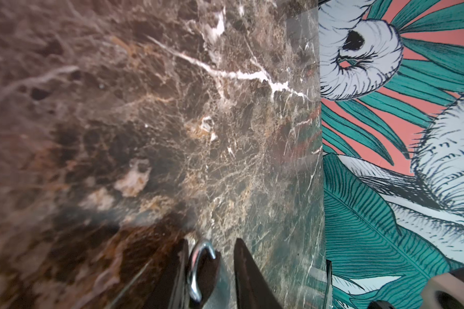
Query: How do I reposition the tool tip sideways and up or down so it's aimed at the dark padlock at (x=208, y=283)?
Result: 0.1 centimetres to the left / 1.8 centimetres down
